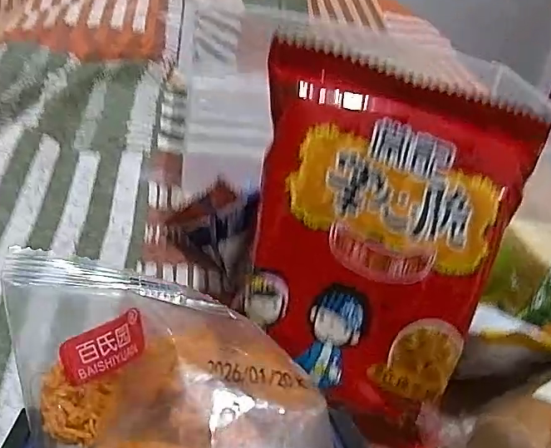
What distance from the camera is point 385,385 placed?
0.501ft

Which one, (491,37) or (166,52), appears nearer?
(166,52)

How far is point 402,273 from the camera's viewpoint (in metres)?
0.151

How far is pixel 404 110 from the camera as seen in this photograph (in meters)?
0.151

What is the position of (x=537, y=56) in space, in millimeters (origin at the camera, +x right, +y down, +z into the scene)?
(1259, -812, 2109)

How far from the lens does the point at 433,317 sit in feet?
0.492

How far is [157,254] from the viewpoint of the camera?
0.724 ft

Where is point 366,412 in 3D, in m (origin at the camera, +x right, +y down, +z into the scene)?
(0.031, 0.059, 0.153)

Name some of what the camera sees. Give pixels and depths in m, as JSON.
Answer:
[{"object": "red snack bag", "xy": [394, 248], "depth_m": 0.151}]

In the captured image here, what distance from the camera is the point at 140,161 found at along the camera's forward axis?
276 mm

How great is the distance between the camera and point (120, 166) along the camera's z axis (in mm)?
270

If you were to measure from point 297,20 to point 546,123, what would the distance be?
227mm

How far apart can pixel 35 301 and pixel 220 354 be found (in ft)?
0.137

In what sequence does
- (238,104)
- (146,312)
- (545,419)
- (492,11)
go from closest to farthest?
(146,312) < (545,419) < (238,104) < (492,11)

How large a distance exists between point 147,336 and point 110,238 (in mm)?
140

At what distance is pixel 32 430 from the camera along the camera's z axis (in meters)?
0.085

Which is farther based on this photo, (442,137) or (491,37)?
(491,37)

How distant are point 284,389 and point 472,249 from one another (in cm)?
8.0
